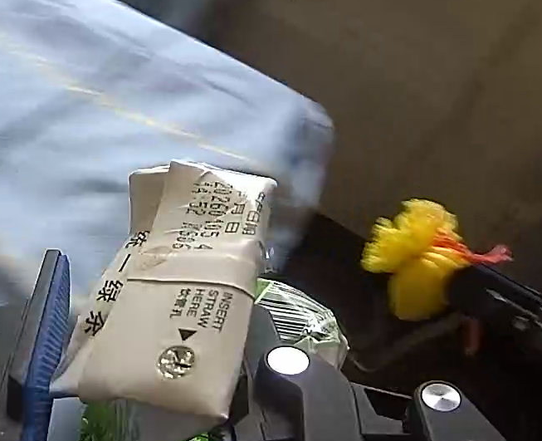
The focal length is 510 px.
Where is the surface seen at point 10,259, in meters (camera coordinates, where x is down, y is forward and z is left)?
(0.020, 0.204, 0.113)

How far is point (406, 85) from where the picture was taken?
113.6cm

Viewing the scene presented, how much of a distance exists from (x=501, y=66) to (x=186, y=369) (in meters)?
1.154

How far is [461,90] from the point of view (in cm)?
109.6

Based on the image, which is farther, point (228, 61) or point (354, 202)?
point (354, 202)

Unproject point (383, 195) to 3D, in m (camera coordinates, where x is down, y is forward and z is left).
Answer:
(-0.057, 1.314, -0.296)

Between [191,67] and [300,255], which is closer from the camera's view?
[191,67]

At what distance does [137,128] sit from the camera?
323 millimetres

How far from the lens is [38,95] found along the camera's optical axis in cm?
31.0

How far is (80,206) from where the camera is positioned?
0.254 metres

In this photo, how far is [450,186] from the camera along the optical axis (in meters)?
1.240

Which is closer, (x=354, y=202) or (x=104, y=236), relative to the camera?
(x=104, y=236)

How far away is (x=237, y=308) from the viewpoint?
0.273ft

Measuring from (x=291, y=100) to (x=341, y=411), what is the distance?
0.360 m

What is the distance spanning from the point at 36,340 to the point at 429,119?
118.7 cm

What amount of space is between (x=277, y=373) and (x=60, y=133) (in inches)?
10.32

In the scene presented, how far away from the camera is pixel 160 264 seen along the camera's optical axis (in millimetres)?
91

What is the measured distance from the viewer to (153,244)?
3.75 inches

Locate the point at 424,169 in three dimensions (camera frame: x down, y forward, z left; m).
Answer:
(-0.114, 1.237, -0.387)

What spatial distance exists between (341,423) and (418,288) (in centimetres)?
15.4

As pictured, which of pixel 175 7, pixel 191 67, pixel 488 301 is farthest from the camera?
pixel 175 7

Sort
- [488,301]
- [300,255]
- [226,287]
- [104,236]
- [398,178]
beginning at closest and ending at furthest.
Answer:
[226,287], [488,301], [104,236], [398,178], [300,255]

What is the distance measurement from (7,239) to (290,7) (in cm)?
103.9
